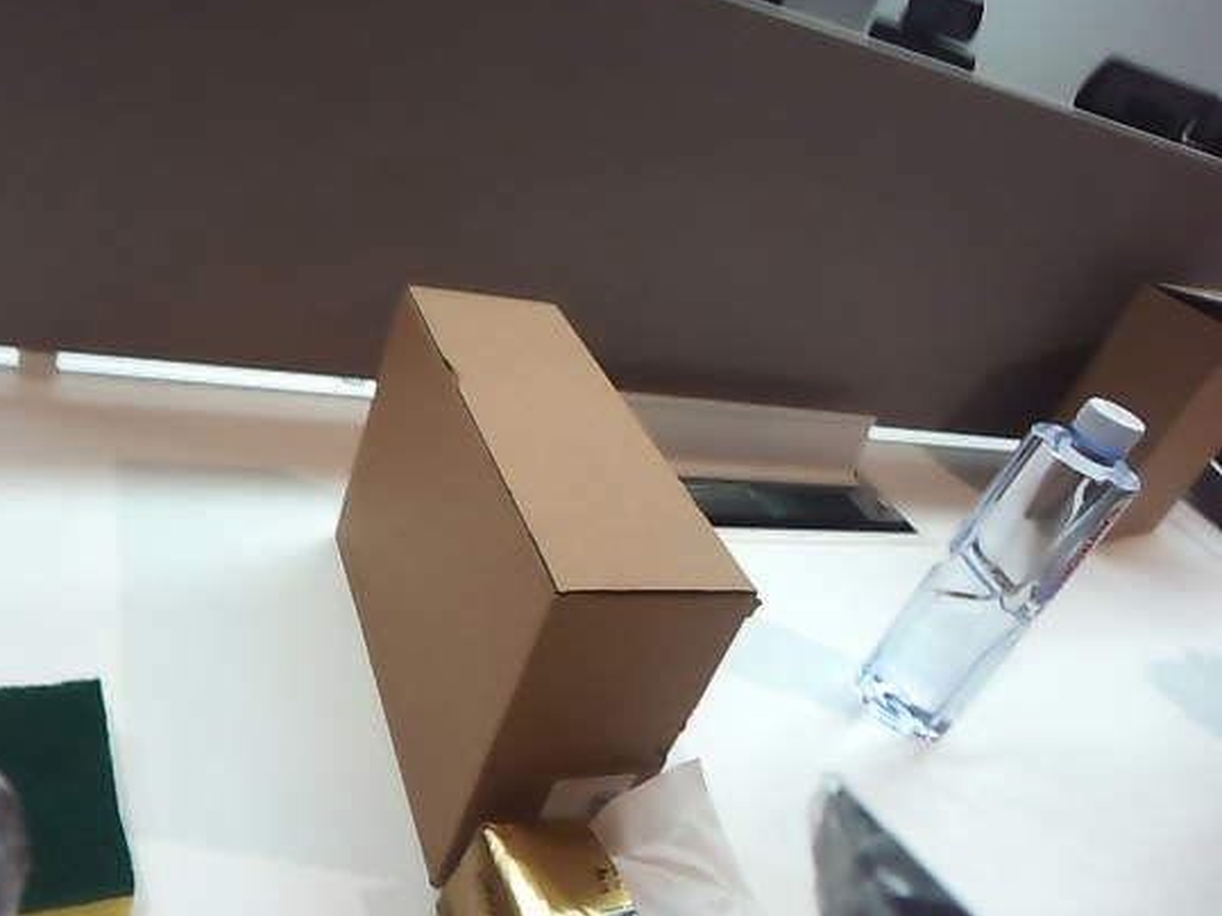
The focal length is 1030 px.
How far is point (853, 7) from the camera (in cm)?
332.3
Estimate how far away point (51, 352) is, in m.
0.646
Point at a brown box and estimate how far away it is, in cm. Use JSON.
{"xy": [554, 604], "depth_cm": 36.7}
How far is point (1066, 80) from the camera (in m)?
3.876
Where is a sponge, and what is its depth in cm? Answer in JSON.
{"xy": [30, 733], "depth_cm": 41.2}
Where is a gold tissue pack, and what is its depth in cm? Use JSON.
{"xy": [533, 887], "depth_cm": 39.3}
